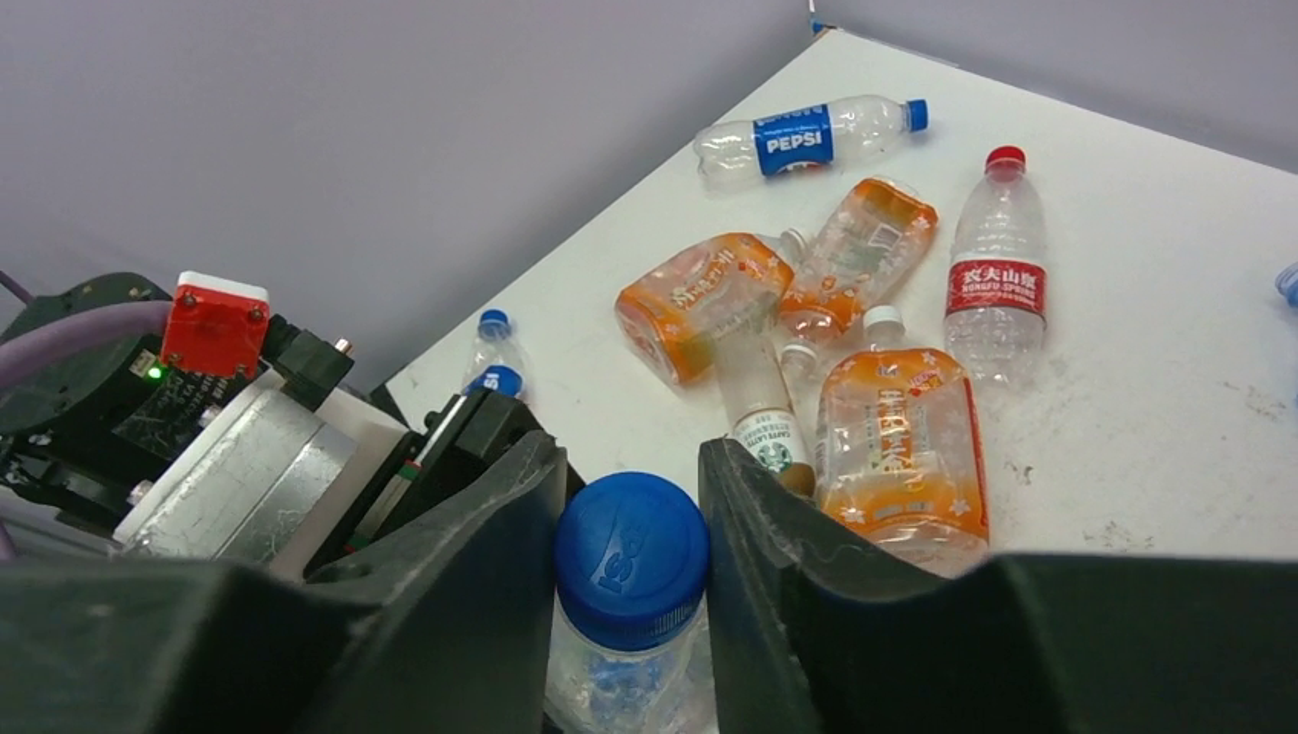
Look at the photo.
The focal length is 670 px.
the blue label @ (795, 133) width, estimated:
74 mm
estimated 3D distance, the blue-capped Pepsi bottle @ (498, 363) to the blue cap @ (632, 531):
575 mm
